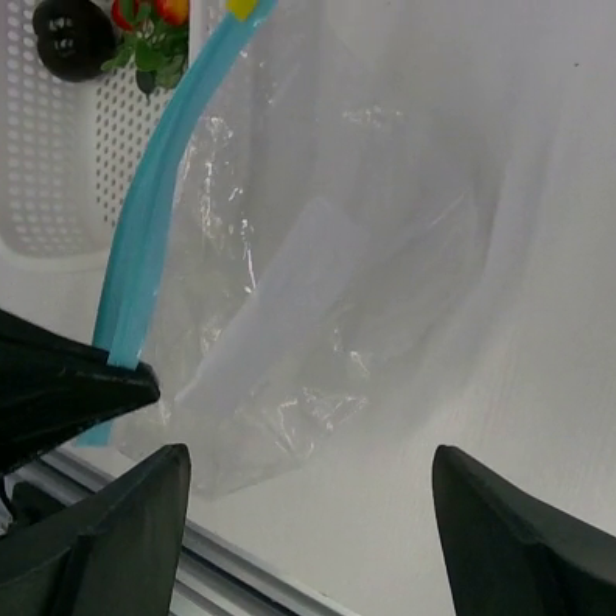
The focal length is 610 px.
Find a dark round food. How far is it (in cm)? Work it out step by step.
Pixel: (77, 35)
Edges: (38, 41), (115, 41)
Apparent size = 115 - 38 = 77 px
Actual size: about 6.2 cm
Distance from the camera = focal length * actual size / apparent size = 610 * 6.2 / 77 = 49.1 cm
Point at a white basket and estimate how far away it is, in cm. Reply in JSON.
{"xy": [63, 143], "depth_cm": 53.3}
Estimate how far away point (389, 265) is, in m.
0.390
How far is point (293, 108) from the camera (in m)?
0.427
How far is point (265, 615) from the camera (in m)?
0.454
